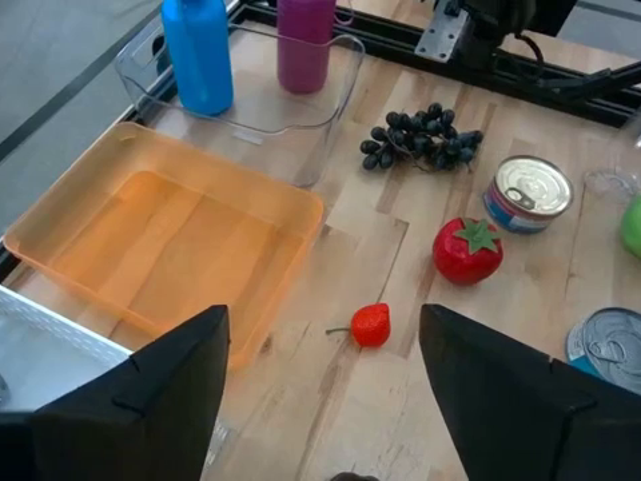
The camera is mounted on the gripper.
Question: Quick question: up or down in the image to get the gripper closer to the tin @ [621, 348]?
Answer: down

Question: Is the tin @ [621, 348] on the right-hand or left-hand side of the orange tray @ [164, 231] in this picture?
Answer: right

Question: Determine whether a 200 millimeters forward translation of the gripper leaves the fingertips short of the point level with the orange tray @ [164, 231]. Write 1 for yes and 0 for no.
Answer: 1

